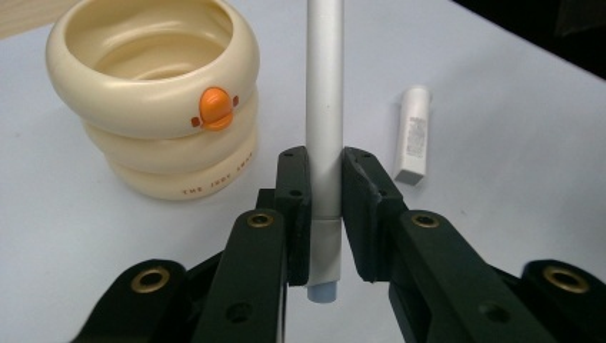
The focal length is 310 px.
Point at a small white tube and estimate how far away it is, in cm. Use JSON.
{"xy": [413, 132], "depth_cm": 24.3}
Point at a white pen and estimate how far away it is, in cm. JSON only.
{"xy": [323, 107], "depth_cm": 9.0}
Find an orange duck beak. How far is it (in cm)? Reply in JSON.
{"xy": [217, 109], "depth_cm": 14.3}
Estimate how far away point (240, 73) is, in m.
0.151
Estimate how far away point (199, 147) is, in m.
0.162
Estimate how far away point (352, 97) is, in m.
0.284
